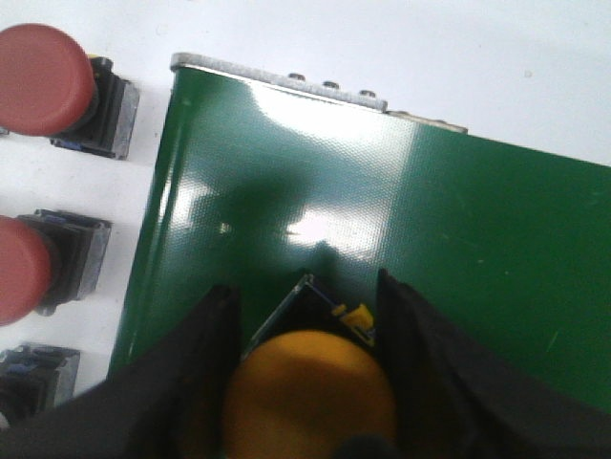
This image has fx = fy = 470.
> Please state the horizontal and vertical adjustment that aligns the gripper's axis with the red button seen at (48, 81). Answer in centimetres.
Move 9 centimetres left and 6 centimetres up.
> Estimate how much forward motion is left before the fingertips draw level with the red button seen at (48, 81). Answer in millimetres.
Around 69 millimetres forward.
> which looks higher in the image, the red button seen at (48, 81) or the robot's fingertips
In the image, the red button seen at (48, 81) appears higher than the robot's fingertips.
